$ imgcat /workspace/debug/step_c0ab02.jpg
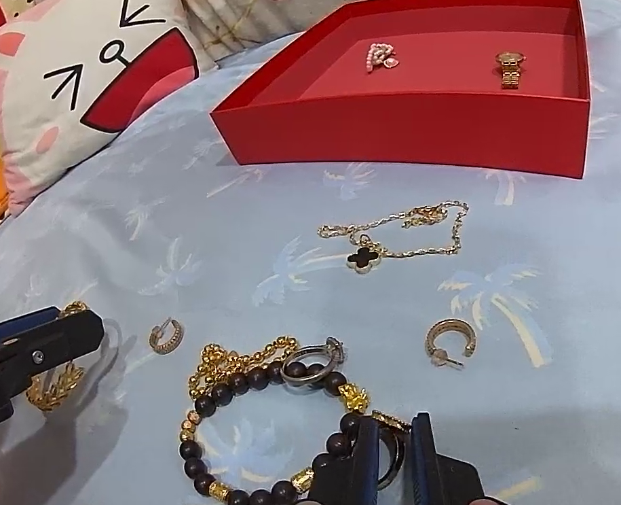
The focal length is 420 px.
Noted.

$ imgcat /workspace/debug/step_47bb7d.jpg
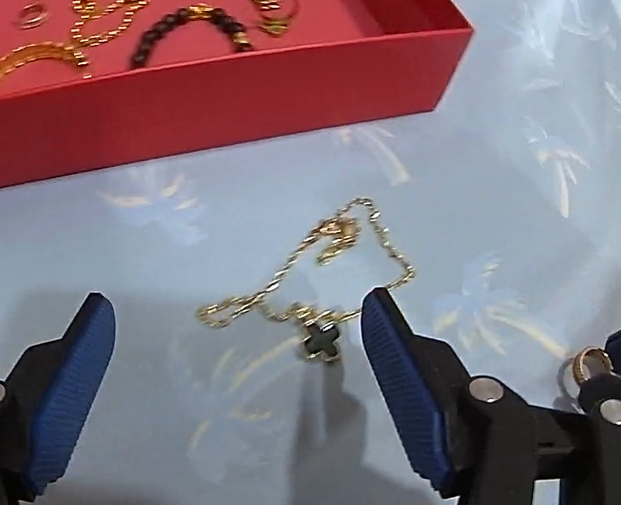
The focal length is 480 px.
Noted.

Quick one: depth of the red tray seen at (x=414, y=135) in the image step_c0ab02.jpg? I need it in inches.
8.8 in
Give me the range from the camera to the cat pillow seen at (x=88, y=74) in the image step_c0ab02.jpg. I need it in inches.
19.6 in
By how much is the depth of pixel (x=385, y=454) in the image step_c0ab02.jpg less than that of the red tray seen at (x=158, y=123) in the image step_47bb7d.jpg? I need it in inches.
1.6 in
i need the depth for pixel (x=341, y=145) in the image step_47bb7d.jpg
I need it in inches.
7.5 in
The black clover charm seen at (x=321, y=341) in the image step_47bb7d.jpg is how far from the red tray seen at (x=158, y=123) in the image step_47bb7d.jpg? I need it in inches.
3.6 in
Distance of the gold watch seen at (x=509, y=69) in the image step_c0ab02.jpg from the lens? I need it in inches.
10.8 in
